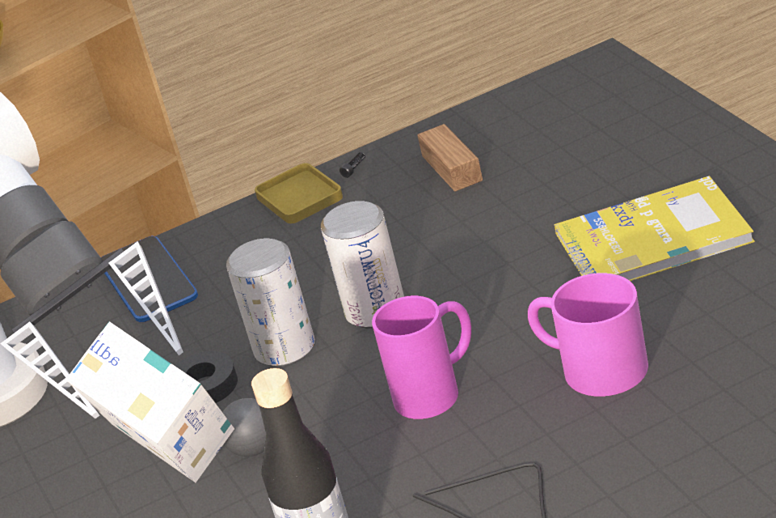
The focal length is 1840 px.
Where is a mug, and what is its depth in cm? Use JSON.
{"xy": [600, 345], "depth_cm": 172.4}
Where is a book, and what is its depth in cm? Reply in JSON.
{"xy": [655, 231], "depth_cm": 194.2}
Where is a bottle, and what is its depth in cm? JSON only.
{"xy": [293, 456], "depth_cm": 151.9}
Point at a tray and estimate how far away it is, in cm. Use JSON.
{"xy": [298, 193], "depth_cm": 218.0}
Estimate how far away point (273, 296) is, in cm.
185.4
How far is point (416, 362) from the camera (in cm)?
174.9
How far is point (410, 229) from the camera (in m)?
2.070
